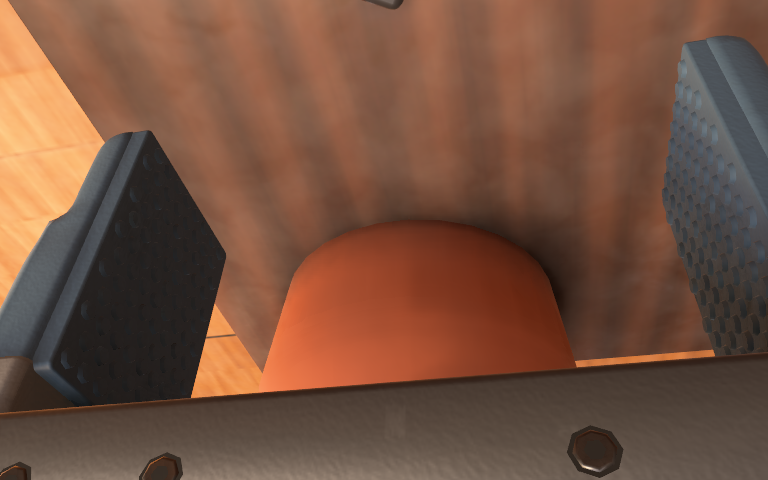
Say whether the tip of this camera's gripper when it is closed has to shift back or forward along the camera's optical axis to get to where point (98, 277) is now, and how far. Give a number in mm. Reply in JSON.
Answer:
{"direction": "back", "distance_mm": 26}

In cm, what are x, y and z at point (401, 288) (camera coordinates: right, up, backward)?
(1.1, -3.1, -42.4)

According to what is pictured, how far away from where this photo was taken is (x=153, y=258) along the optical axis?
121 millimetres

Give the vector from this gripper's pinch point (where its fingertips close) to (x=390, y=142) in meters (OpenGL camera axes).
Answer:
(-0.002, 0.048, -0.291)

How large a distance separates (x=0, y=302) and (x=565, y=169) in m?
1.242

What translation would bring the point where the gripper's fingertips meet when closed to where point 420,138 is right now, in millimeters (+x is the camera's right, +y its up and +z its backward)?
(17, 50, -287)

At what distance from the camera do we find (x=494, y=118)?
40.4 centimetres

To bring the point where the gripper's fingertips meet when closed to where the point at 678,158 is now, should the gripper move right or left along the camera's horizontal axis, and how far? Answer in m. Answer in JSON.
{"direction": "right", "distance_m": 0.046}

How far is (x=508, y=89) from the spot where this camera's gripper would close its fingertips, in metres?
0.276

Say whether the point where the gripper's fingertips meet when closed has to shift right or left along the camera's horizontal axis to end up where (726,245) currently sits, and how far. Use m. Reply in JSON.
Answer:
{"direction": "right", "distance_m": 0.044}

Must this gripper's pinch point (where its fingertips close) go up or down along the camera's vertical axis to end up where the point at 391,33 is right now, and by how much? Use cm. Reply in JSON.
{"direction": "up", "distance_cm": 9.9}

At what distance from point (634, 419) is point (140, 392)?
0.081m

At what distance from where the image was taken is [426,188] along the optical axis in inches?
17.73

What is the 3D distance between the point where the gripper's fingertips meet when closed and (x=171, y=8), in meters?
0.279

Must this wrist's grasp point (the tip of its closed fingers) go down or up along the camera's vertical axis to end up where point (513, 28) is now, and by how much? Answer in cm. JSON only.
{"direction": "up", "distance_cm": 10.0}

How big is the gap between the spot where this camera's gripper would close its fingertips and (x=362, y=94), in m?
0.274

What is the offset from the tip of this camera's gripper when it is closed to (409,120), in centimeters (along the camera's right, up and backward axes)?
(0.9, 5.9, -27.7)

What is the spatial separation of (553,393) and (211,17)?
1.127 feet

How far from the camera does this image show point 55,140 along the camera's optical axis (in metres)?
0.982

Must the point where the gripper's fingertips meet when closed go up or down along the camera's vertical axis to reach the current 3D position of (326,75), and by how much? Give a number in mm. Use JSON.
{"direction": "up", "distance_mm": 81}
